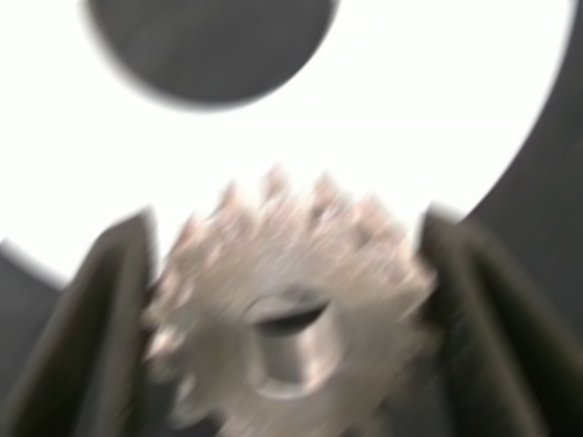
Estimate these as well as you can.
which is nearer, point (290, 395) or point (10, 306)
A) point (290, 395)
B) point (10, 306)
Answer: A
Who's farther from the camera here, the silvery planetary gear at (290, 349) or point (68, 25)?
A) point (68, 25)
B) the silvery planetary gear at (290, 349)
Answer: A
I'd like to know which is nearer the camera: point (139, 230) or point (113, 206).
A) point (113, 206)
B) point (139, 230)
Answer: B
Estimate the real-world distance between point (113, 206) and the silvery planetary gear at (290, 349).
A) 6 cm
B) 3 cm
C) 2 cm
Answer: A
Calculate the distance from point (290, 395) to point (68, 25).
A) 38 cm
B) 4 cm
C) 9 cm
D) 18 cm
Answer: C
